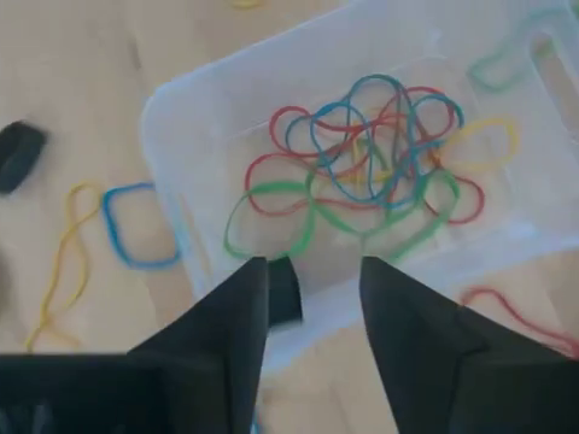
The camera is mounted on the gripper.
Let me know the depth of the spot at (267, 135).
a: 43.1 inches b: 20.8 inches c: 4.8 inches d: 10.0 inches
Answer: d
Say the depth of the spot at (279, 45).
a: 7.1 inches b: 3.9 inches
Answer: a
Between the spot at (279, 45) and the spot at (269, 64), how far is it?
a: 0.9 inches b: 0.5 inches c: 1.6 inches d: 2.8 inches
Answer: b
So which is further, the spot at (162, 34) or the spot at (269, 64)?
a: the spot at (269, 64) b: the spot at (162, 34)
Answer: b
